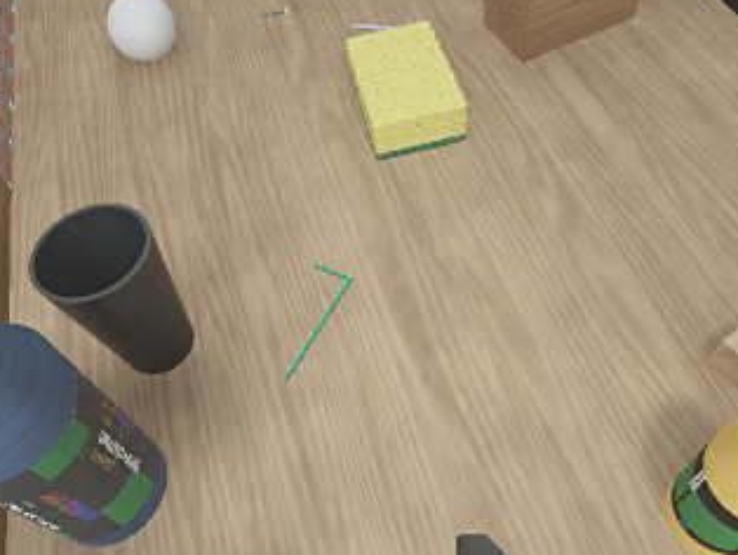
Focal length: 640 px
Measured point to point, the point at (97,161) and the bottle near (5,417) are 326 mm apart.
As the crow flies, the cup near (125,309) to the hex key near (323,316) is 124 mm.
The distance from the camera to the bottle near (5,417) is 240 mm.
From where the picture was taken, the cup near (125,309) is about 333 mm away.
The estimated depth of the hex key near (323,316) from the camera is 410 mm.
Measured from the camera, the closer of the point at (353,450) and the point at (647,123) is the point at (353,450).
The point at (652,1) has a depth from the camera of 563 mm.
